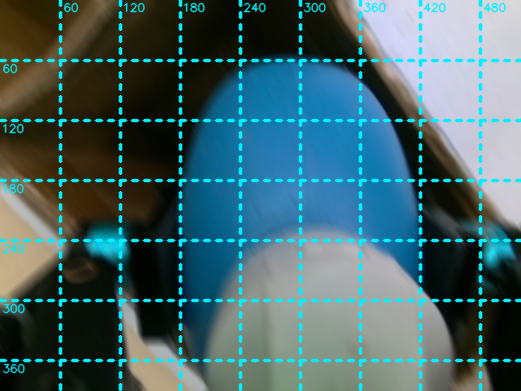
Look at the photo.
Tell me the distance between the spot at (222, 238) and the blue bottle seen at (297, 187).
21 millimetres
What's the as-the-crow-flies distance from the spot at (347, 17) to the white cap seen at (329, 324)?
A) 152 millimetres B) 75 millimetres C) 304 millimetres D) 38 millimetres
B
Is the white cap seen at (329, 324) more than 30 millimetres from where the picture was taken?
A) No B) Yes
B
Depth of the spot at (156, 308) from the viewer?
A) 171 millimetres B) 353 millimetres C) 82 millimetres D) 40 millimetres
C
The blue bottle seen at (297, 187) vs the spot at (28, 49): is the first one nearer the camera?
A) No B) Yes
B
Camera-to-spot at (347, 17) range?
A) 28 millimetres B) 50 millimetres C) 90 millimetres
C
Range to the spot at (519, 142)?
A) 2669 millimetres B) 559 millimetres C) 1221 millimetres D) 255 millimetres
D
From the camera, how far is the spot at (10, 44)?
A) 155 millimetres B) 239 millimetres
A
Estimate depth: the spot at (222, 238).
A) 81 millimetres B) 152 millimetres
A
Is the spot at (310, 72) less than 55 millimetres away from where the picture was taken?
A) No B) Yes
A
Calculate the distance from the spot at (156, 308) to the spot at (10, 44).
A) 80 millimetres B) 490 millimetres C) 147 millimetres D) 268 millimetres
C
